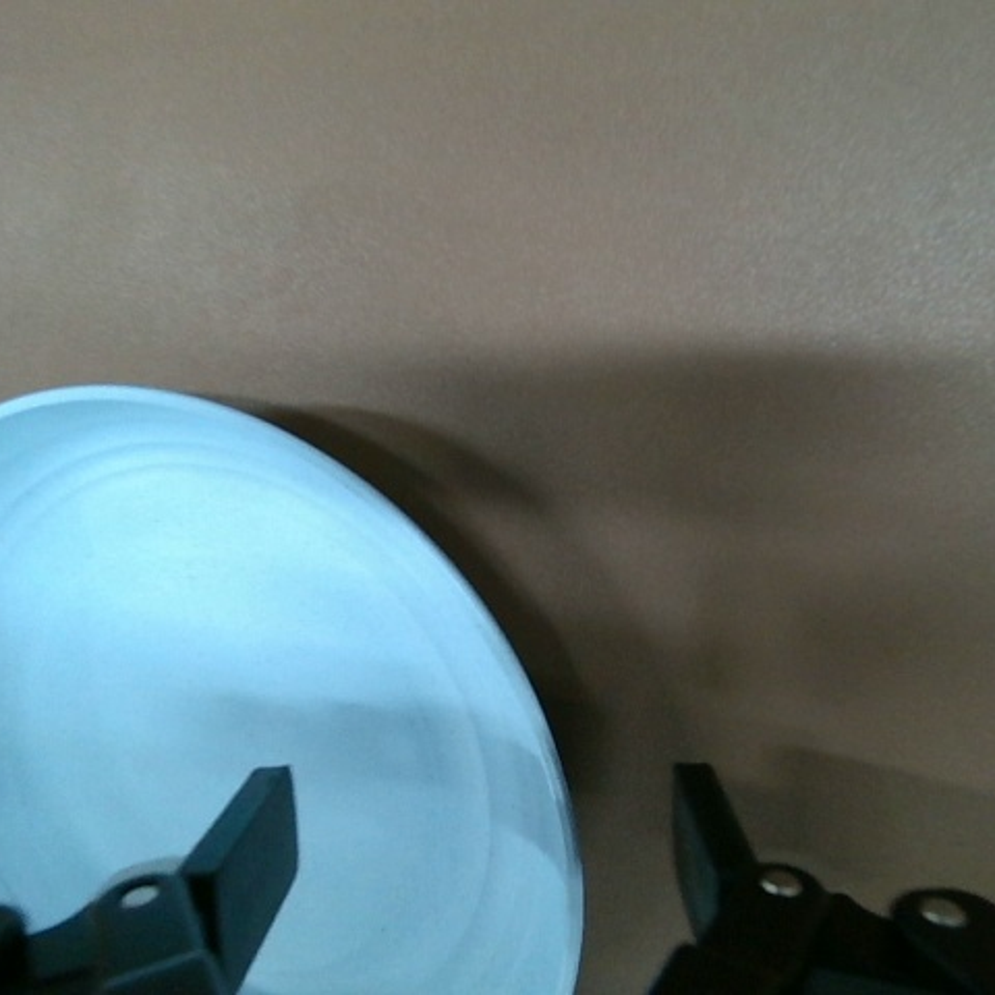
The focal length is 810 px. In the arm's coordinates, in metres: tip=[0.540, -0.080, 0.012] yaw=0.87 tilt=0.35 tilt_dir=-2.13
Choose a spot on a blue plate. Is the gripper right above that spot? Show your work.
Blue plate: pixel (181, 664)
Where the gripper would land: (496, 776)
Offset right in the picture ≈ -0.086 m
Offset up in the picture ≈ 0.014 m
Picture right, in the arm's axes = (cos(yaw), sin(yaw)) = (cos(0.87), sin(0.87)) = (0.645, 0.764)
Picture up, in the arm's axes = (-sin(yaw), cos(yaw)) = (-0.764, 0.645)
Move = offset right × picture right + offset up × picture up = -0.086 × (0.645, 0.764) + 0.014 × (-0.764, 0.645) = (-0.066, -0.057) m
Goal = tip + move = (0.540, -0.080) + (-0.066, -0.057) = (0.474, -0.137) m
Length of the move = √((-0.066)² + (-0.057)²) = 0.087 m
Lined up (within 0.02 m)? 0.087 ≥ 0.02, so no
